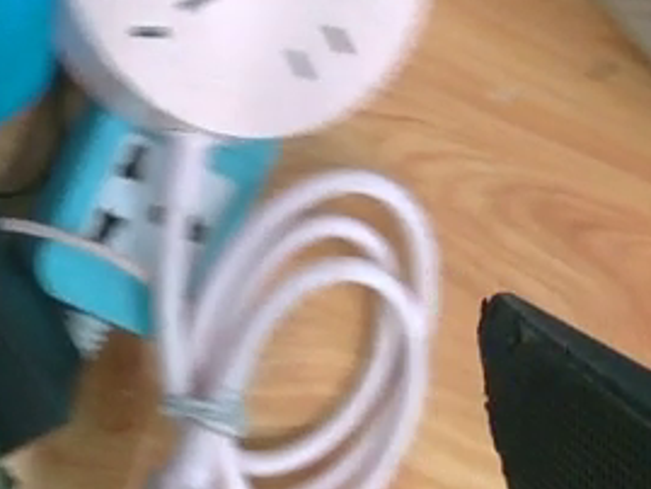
Q: How much distance separates the camera from the point at [514, 209], in mm? Return JSON.
A: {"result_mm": 369}
Q: How much distance separates the camera from the point at [185, 3], in mm? Return JSON.
A: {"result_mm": 245}
Q: How much distance separates the camera from the point at [25, 223], in mm? Return JSON.
A: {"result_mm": 260}
Q: How much distance separates the camera from the point at [165, 439], in mm? Return JSON.
A: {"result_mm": 311}
